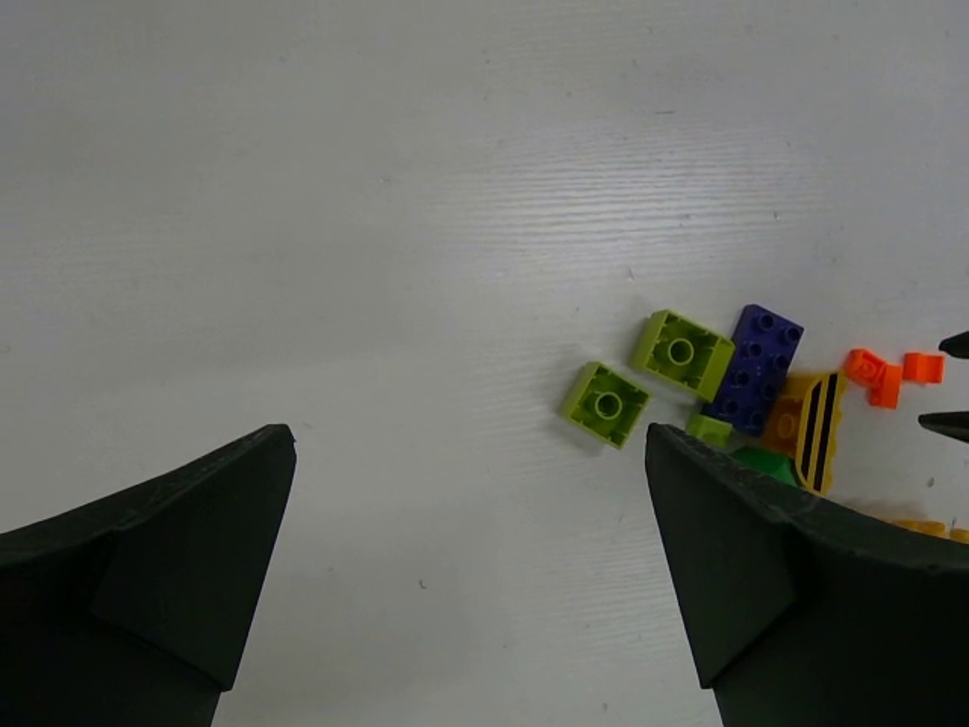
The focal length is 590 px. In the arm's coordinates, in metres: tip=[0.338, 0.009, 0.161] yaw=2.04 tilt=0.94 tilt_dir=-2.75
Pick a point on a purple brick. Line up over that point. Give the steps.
Purple brick: pixel (765, 336)
Going straight down, the gripper lands at: (445, 417)
Gap right in the picture ≈ 0.166 m
Gap up in the picture ≈ 0.040 m
Picture right, in the arm's axes = (cos(yaw), sin(yaw)) = (cos(2.04), sin(2.04)) = (-0.452, 0.892)
Picture up, in the arm's axes = (-sin(yaw), cos(yaw)) = (-0.892, -0.452)
Move = gap right * picture right + gap up * picture up = 0.166 * (-0.452, 0.892) + 0.040 * (-0.892, -0.452) = (-0.111, 0.130) m
Goal = tip + move = (0.338, 0.009) + (-0.111, 0.130) = (0.227, 0.139) m
Distance to move = sqrt((-0.111)^2 + 0.130^2) = 0.171 m
Already lined up (within 0.02 m)? 0.171 >= 0.02, so no
